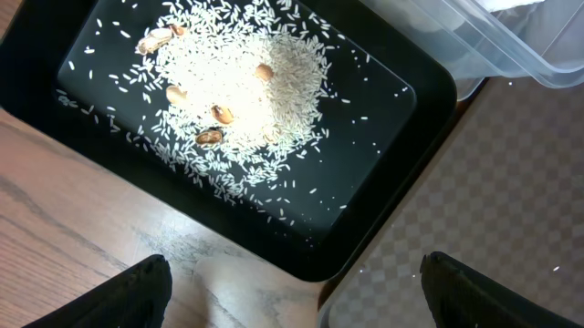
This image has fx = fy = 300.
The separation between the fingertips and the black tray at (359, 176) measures 0.171 m.
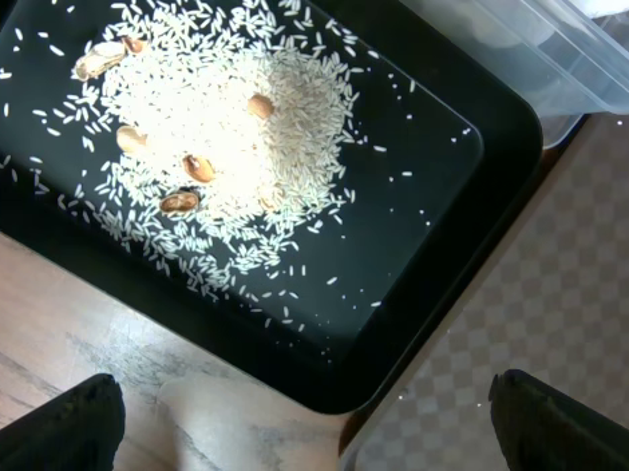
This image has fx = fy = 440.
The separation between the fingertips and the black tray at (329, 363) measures 0.172 m.
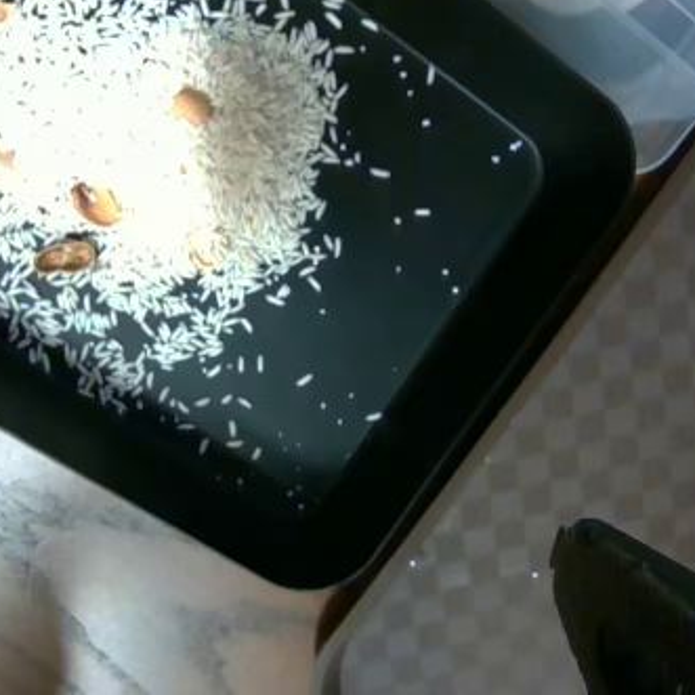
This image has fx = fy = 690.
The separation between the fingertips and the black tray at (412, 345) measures 0.172 m.
